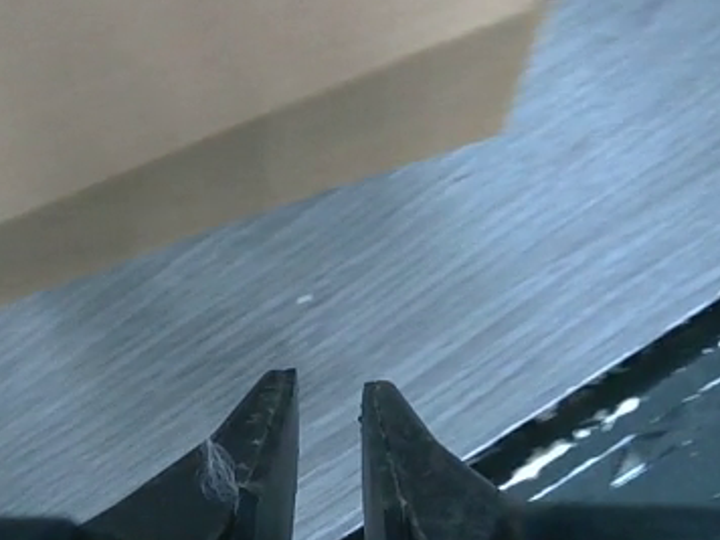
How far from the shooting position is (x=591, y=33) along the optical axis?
0.590ft

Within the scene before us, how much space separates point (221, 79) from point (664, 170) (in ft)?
0.393

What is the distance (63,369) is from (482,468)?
0.105 metres

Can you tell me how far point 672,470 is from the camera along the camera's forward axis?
8.16 inches

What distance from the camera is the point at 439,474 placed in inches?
3.76

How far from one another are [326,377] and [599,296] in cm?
6.9

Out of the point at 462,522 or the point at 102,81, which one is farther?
the point at 102,81

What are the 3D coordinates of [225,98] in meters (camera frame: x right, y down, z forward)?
(-0.019, -0.024, 0.112)

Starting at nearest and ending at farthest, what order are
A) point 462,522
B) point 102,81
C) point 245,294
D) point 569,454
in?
1. point 462,522
2. point 102,81
3. point 245,294
4. point 569,454

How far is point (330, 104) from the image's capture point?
120 millimetres

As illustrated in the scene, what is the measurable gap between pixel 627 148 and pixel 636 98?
0.038 feet

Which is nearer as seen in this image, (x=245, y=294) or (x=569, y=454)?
(x=245, y=294)

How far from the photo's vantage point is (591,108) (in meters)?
0.184

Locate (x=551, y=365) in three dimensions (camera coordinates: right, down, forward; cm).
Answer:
(4.7, 2.3, 19.6)

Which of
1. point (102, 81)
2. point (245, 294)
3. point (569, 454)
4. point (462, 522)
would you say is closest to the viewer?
point (462, 522)

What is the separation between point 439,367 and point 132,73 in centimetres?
10.9

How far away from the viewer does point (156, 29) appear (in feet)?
0.357

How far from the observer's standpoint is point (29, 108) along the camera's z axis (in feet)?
0.357

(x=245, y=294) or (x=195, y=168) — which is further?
(x=245, y=294)

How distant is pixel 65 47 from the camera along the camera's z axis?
0.108m

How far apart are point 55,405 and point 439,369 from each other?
91 mm

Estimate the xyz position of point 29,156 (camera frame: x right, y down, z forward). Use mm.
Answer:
(-47, -16, 110)

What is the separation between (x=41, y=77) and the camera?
0.355ft
